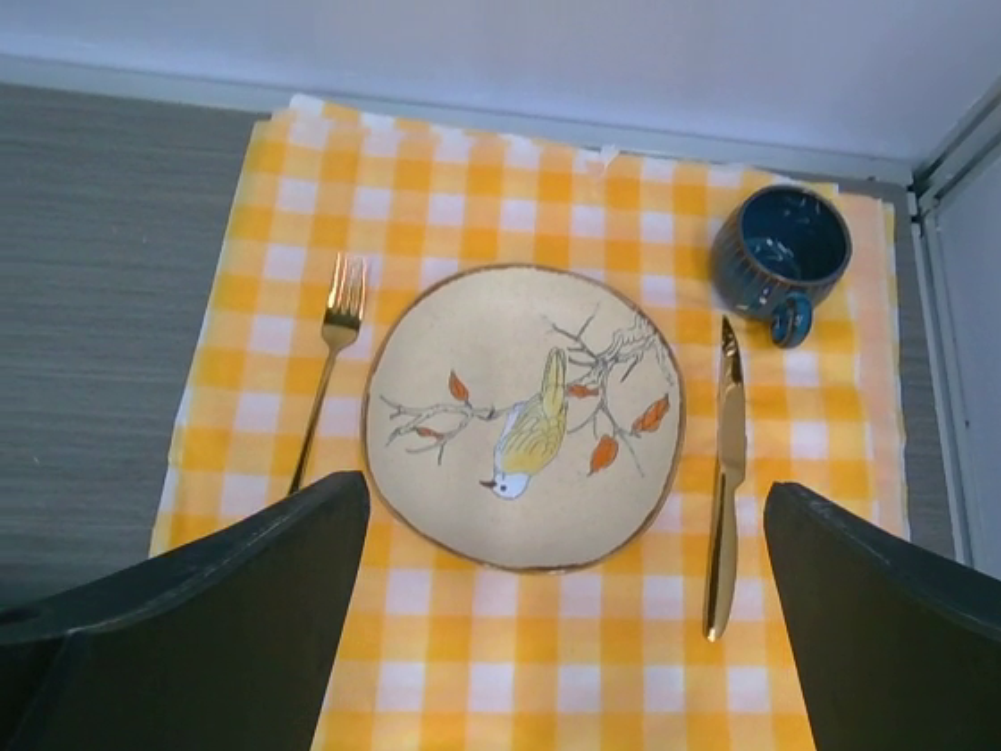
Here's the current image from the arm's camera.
Please identify which of the orange checkered cloth and the utensil at (733,401) is nearest the camera. Answer: The orange checkered cloth.
How far is the plate from where the picture was taken? Answer: 44.2cm.
Tell me if the plate would slide into a 11cm opening without touching the sides. Write 1 for yes and 0 for no. Answer: 0
